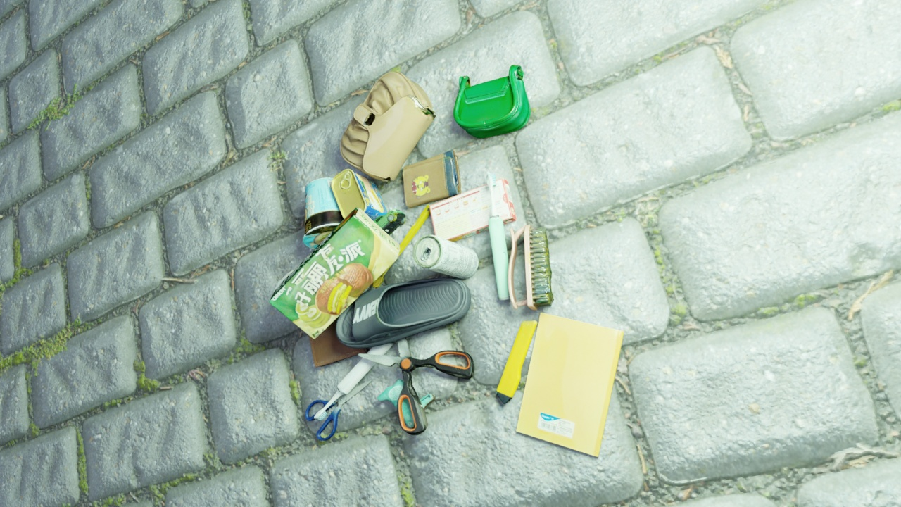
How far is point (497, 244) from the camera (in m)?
1.11
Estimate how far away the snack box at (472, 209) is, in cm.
118.2
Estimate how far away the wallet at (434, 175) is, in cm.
123.1
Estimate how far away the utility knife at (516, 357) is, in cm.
110.9
